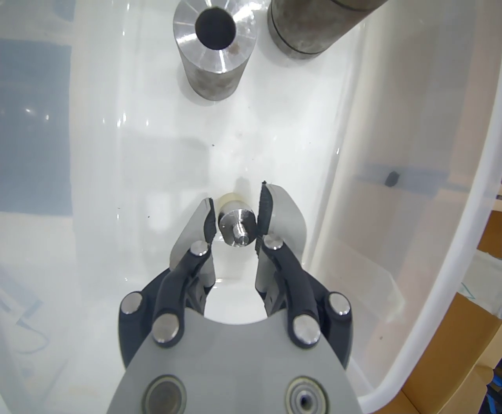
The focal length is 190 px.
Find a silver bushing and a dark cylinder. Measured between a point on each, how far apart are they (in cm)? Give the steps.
Silver bushing: at (214, 50), depth ≈ 8.3 cm
Dark cylinder: at (314, 28), depth ≈ 9.7 cm
Difference across the image ≈ 5.8 cm
Depth difference = 9.7 − 8.3 = 1.4 cm
Distance = √(difference across the image² + depth difference²) = √(5.8² + 1.4²) = 6.0 cm
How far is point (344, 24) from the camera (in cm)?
9.1
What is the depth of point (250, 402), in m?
0.042
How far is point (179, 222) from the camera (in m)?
0.154
